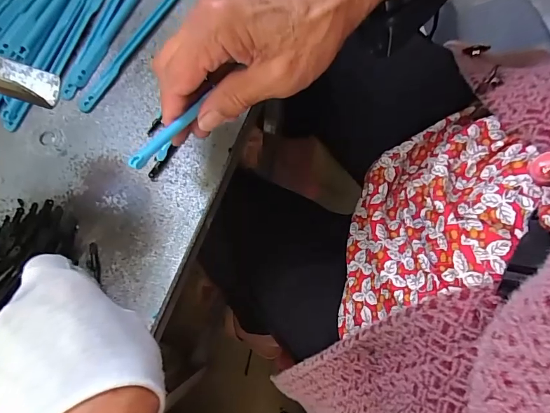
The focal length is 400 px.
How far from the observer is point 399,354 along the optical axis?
0.946 feet

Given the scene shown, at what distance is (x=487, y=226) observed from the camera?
258 mm

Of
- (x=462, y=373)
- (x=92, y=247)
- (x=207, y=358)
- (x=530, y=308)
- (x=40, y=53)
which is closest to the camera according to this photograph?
(x=530, y=308)

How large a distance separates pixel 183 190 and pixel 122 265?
7.3cm

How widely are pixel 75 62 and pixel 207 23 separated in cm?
18.2

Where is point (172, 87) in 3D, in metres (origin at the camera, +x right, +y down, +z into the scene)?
(-0.064, -0.073, 0.243)

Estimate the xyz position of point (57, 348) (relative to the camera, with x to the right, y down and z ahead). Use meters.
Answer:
(-0.102, 0.067, 0.179)

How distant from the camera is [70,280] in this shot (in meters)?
0.20

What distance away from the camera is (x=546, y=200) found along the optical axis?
252 millimetres

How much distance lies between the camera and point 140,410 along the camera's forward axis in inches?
6.99

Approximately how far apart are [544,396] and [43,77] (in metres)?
0.28

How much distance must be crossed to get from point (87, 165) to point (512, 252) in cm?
30.7

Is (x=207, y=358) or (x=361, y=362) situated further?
(x=207, y=358)

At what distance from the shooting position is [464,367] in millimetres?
243

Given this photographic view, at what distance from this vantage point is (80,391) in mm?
169

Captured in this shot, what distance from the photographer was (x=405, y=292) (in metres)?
0.29

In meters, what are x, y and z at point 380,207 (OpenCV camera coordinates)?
(0.086, 0.001, 0.333)

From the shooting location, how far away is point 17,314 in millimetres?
187

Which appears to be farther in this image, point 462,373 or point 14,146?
point 14,146

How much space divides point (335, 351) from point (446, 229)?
14.0cm

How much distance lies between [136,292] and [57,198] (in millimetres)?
99

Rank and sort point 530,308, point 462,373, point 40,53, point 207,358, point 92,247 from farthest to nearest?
point 207,358 → point 40,53 → point 92,247 → point 462,373 → point 530,308

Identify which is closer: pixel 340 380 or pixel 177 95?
pixel 177 95
